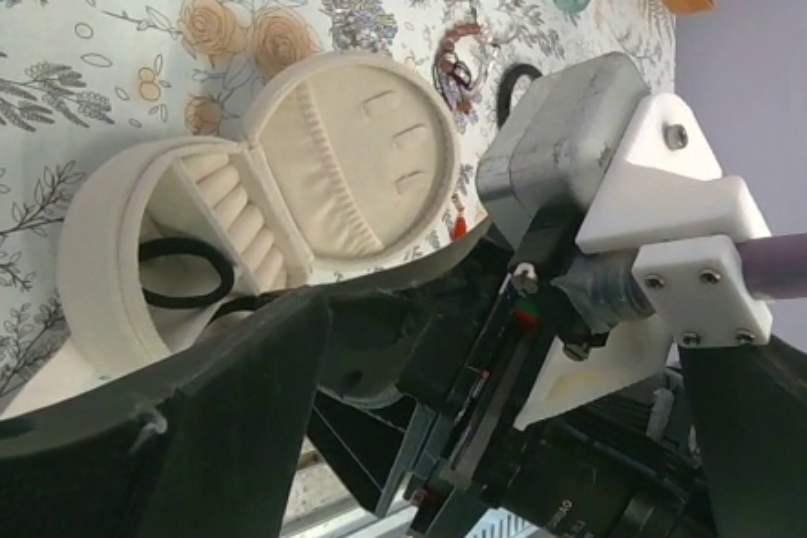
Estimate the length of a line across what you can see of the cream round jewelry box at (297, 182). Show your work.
Real size: about 17.4 cm
Edge pixels: (58, 283), (452, 117)
Size in pixels = sqrt((452 - 58)^2 + (283 - 117)^2) = 428 px
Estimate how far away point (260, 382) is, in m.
0.11
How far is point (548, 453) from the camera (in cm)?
18.8
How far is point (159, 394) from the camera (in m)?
0.09
